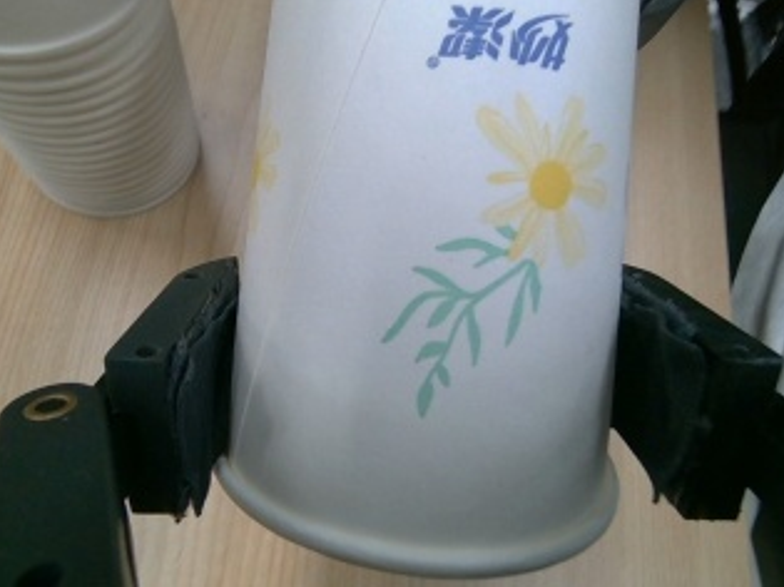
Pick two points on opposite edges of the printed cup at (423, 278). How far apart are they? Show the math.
Real size ≈ 5.6 cm
Endpoints: (244, 270), (619, 287)
Apparent size = √((619 − 244)² + (287 − 270)²) = 375 px
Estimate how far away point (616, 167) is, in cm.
7.5
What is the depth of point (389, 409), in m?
0.07
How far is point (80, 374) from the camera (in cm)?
20.4
